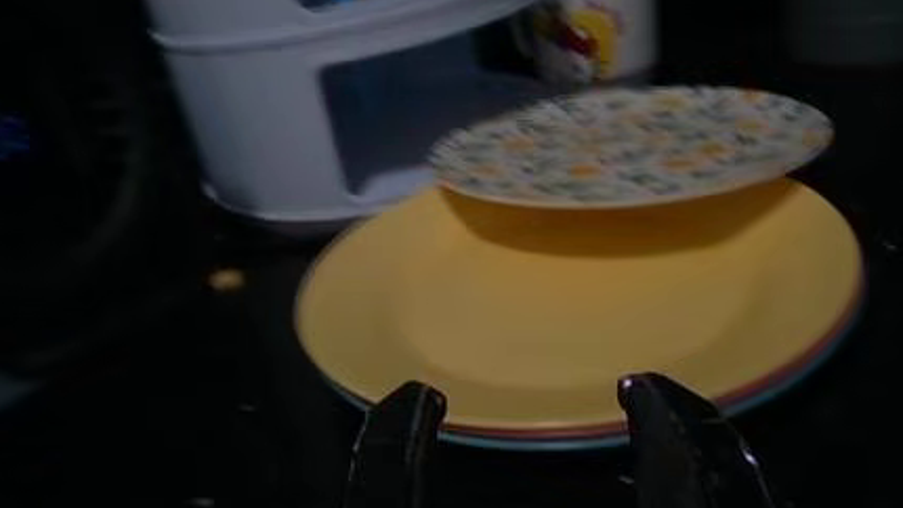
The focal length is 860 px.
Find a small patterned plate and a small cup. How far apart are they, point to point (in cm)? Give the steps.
Small patterned plate: pixel (607, 147), depth: about 43.5 cm
Small cup: pixel (595, 32), depth: about 54.2 cm
Difference in the image plane: about 9.2 cm
Depth difference = 54.2 - 43.5 = 10.7 cm
Total distance = sqrt(difference in the image plane^2 + depth difference^2) = sqrt(9.2^2 + 10.7^2) = 14.1 cm
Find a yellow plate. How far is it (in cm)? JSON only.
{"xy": [511, 307], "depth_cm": 35.2}
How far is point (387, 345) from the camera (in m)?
0.327
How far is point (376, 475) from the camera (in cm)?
8.2
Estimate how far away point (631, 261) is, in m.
0.368
